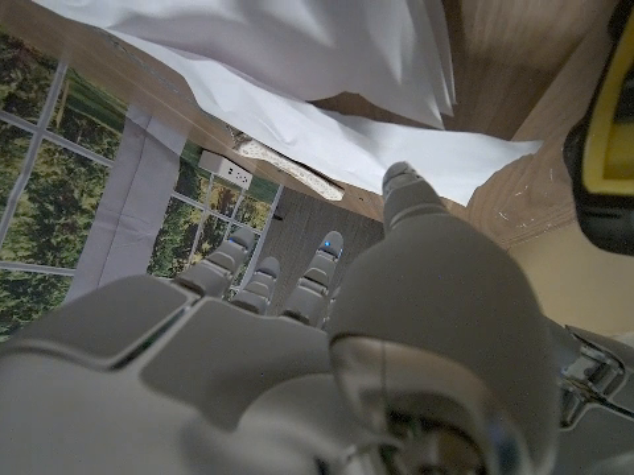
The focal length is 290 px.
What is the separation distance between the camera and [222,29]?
7.19 inches

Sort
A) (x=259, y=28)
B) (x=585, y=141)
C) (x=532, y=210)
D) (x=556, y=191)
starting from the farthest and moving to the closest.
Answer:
1. (x=532, y=210)
2. (x=556, y=191)
3. (x=259, y=28)
4. (x=585, y=141)

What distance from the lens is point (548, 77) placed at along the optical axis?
0.124 meters

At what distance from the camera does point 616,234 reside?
0.266ft

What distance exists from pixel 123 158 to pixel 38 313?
29.8 centimetres

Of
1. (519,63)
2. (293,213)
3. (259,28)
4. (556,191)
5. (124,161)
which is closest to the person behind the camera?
(519,63)

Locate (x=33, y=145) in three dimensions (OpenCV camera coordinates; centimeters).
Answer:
(-43.9, -13.1, 49.0)

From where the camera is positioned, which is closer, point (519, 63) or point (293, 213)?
point (519, 63)

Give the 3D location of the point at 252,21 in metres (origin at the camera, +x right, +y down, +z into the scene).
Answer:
(-0.034, -0.107, 0.163)

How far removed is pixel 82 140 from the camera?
0.548 meters

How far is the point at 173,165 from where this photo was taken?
73.9cm

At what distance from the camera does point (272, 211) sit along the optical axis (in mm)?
1142

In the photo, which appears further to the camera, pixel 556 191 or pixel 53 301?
pixel 53 301

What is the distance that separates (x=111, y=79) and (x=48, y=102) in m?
0.117

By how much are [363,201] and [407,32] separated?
0.474 metres

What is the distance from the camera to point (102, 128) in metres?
0.572

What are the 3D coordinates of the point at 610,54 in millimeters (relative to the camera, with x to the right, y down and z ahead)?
(84, -48, 81)

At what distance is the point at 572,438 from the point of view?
150 mm

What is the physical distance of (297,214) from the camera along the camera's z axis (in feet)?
7.068

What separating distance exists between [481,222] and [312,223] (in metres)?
1.773

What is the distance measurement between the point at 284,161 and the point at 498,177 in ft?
1.061

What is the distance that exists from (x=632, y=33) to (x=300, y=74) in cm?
15.8

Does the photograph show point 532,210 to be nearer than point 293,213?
Yes
